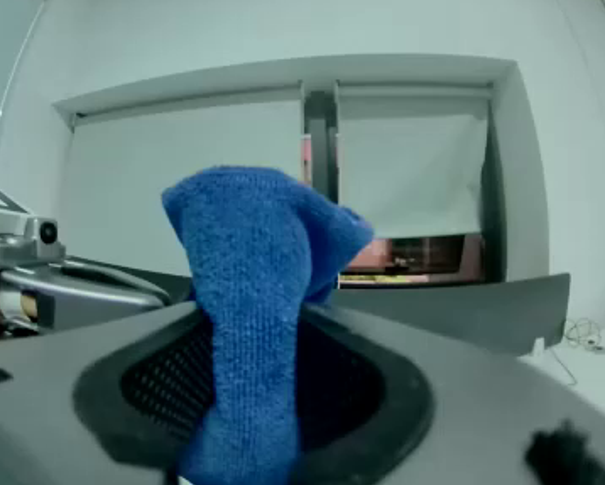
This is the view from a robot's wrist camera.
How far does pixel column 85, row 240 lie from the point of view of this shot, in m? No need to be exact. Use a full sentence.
From where the picture was taken, pixel column 85, row 240 is about 0.94 meters away.

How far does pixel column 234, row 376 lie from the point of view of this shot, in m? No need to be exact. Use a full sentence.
From where the picture was taken, pixel column 234, row 376 is about 0.10 meters away.

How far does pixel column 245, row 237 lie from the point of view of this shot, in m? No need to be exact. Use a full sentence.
From where the picture was taken, pixel column 245, row 237 is about 0.09 meters away.

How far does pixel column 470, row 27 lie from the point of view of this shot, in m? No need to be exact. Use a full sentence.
From where the picture was taken, pixel column 470, row 27 is about 0.66 meters away.

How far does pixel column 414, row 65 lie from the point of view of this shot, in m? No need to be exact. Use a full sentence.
From where the picture was taken, pixel column 414, row 65 is about 0.74 meters away.

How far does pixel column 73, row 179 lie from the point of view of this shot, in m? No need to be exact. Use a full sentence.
From where the picture was taken, pixel column 73, row 179 is about 0.91 meters away.

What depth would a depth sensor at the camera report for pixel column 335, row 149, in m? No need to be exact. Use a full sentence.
Measured from the camera, pixel column 335, row 149 is 0.96 meters away.

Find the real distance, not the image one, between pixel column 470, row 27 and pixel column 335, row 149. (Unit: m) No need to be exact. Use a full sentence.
In the real scene, pixel column 470, row 27 and pixel column 335, row 149 are separated by 0.72 meters, point to point.

